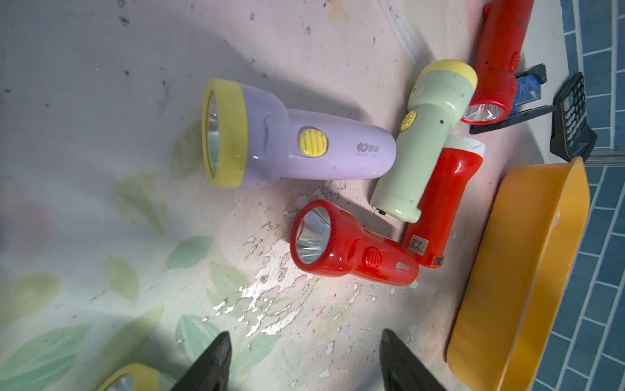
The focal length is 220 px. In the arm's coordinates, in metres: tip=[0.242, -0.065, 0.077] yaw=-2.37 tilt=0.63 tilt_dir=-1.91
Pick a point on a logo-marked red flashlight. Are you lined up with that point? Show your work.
Logo-marked red flashlight: at (355, 250)
Where the gripper would land if it went straight down: (252, 270)
Gap right in the picture ~ 0.050 m
Gap up in the picture ~ 0.018 m
Picture right, in the arm's axes = (cos(yaw), sin(yaw)) = (cos(-2.37), sin(-2.37)) = (-0.717, -0.697)
Picture up, in the arm's axes = (-sin(yaw), cos(yaw)) = (0.697, -0.717)
Move = gap right * picture right + gap up * picture up = 0.050 * (-0.717, -0.697) + 0.018 * (0.697, -0.717) = (-0.023, -0.048) m
New position = tip + move = (0.242, -0.065) + (-0.023, -0.048) = (0.219, -0.113) m
Distance to move = sqrt((-0.023)**2 + (-0.048)**2) = 0.053 m
Lined up (within 0.02 m)? 0.053 >= 0.02, so no
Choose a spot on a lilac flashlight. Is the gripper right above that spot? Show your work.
Lilac flashlight: at (305, 149)
Where the gripper would land if it went straight down: (252, 270)
Gap right in the picture ~ 0.017 m
Gap up in the picture ~ 0.074 m
Picture right, in the arm's axes = (cos(yaw), sin(yaw)) = (cos(-2.37), sin(-2.37)) = (-0.717, -0.697)
Picture up, in the arm's axes = (-sin(yaw), cos(yaw)) = (0.697, -0.717)
Move = gap right * picture right + gap up * picture up = 0.017 * (-0.717, -0.697) + 0.074 * (0.697, -0.717) = (0.039, -0.065) m
New position = tip + move = (0.242, -0.065) + (0.039, -0.065) = (0.281, -0.130) m
Distance to move = sqrt(0.039**2 + (-0.065)**2) = 0.076 m
Lined up (within 0.02 m)? 0.076 >= 0.02, so no
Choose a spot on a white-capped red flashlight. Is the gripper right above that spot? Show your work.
White-capped red flashlight: at (443, 202)
Where the gripper would land if it went straight down: (252, 270)
Gap right in the picture ~ 0.175 m
Gap up in the picture ~ 0.032 m
Picture right, in the arm's axes = (cos(yaw), sin(yaw)) = (cos(-2.37), sin(-2.37)) = (-0.717, -0.697)
Picture up, in the arm's axes = (-sin(yaw), cos(yaw)) = (0.697, -0.717)
Move = gap right * picture right + gap up * picture up = 0.175 * (-0.717, -0.697) + 0.032 * (0.697, -0.717) = (-0.103, -0.145) m
New position = tip + move = (0.242, -0.065) + (-0.103, -0.145) = (0.139, -0.210) m
Distance to move = sqrt((-0.103)**2 + (-0.145)**2) = 0.178 m
Lined up (within 0.02 m)? 0.178 >= 0.02, so no
